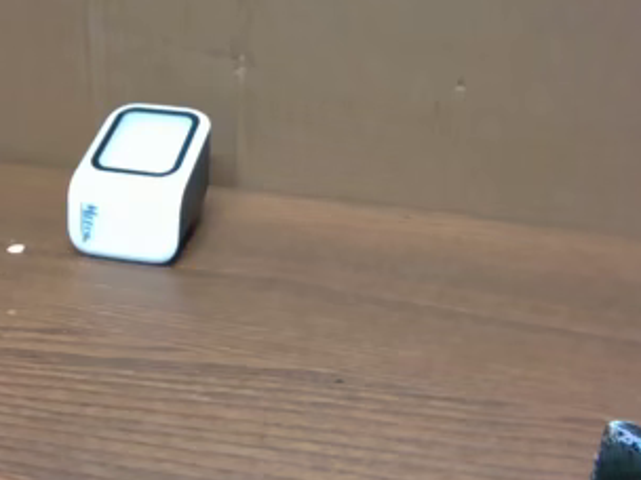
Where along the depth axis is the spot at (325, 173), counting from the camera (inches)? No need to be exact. 25
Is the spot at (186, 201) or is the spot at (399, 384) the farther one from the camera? spot at (186, 201)
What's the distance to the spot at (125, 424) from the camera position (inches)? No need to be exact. 14
